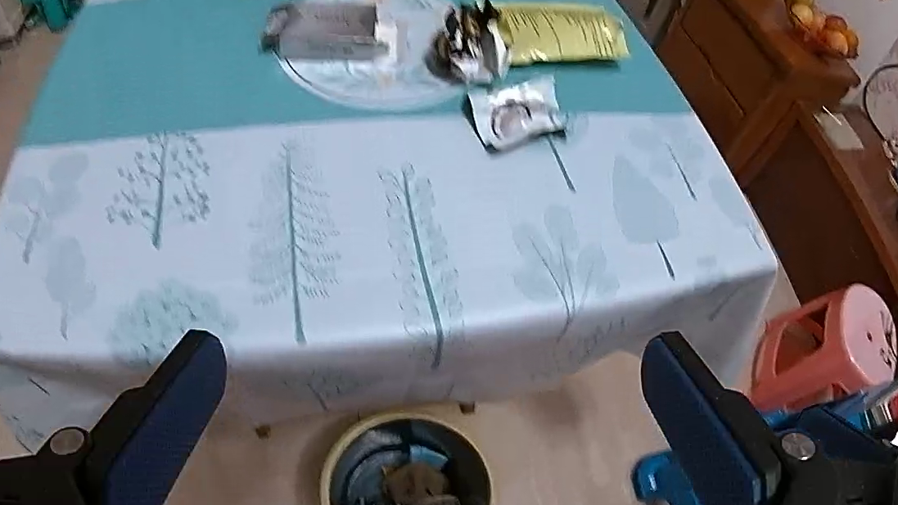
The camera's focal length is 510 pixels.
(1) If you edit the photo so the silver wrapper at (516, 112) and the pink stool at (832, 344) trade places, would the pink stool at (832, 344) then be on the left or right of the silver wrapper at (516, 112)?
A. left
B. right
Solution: A. left
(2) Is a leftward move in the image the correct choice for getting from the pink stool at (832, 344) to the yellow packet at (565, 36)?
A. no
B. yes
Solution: B. yes
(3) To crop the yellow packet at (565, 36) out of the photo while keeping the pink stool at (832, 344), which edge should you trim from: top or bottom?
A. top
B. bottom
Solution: A. top
